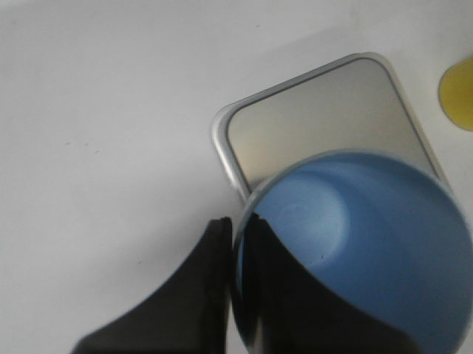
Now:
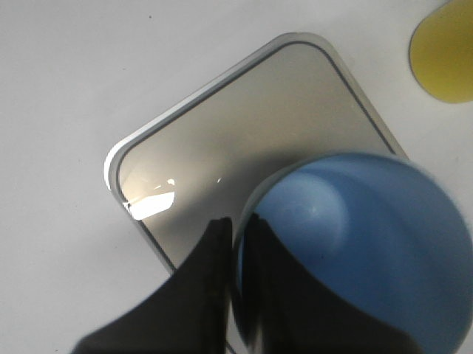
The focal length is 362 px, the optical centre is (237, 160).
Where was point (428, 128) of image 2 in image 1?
[447, 145]
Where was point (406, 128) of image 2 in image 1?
[430, 141]
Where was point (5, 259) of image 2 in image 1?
[121, 179]
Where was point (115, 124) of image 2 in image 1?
[219, 96]
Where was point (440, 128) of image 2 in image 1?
[456, 147]
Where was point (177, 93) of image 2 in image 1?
[267, 83]
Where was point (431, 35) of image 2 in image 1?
[458, 75]
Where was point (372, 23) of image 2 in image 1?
[414, 61]
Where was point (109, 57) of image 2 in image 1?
[223, 49]
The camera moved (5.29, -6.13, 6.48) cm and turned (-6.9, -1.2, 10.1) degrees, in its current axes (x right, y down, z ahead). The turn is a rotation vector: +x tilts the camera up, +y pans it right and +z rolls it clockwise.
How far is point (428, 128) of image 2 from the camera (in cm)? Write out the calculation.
Match in image 1: (447, 145)
Lens distortion: small
With the camera's turn undone = (447, 145) rotated by (6.9, 1.2, -10.1) degrees = (451, 62)
Disparity in y = 62 - 128 = -66 px
Pixels from centre = 62 - 160 = -98 px
Depth = (focal length · move down - pixels from centre · move ahead) / disparity = (362 · (-6.13) - (-98) · 6.48) / (-66) = (-2219.06 - (-635.04)) / (-66) = -1584.02 / (-66) = 24.0 cm
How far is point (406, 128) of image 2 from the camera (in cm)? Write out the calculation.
Match in image 1: (430, 141)
Lens distortion: small
With the camera's turn undone = (430, 141) rotated by (6.9, 1.2, -10.1) degrees = (433, 61)
Disparity in y = 61 - 128 = -67 px
Pixels from centre = 61 - 160 = -99 px
Depth = (focal length · move down - pixels from centre · move ahead) / disparity = (362 · (-6.13) - (-99) · 6.48) / (-67) = (-2219.06 - (-641.52)) / (-67) = -1577.54 / (-67) = 23.5 cm
